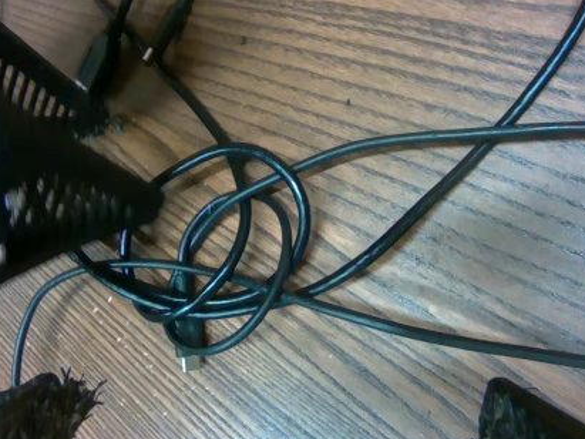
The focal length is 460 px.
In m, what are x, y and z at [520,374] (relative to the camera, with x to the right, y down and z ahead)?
(0.075, 0.051, 0.151)

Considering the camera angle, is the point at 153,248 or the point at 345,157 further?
the point at 153,248

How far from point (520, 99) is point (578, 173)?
0.102 feet

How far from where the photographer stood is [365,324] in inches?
6.66

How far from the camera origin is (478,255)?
0.524ft

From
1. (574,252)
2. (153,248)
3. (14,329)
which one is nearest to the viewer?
(574,252)

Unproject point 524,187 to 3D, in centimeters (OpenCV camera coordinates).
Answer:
(7.8, -1.1, 15.7)

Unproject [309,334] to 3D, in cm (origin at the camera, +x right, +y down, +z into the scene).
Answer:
(0.7, 4.5, 18.0)

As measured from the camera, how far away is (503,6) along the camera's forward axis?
16.5cm

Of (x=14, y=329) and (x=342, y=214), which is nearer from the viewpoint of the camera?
(x=342, y=214)

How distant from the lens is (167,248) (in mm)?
210

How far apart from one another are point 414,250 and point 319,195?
43 mm

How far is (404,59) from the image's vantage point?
0.18 meters

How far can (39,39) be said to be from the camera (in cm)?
25.9

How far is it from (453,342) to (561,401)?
36mm

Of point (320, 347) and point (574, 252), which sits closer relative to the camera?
point (574, 252)

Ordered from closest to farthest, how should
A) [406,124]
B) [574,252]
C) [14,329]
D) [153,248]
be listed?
[574,252]
[406,124]
[153,248]
[14,329]

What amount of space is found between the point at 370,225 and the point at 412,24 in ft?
0.26

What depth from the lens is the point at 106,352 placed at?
21.8cm

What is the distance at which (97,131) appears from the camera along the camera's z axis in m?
0.23

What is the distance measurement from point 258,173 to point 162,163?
51 mm

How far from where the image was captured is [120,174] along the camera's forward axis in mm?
164

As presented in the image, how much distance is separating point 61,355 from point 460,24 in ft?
0.77
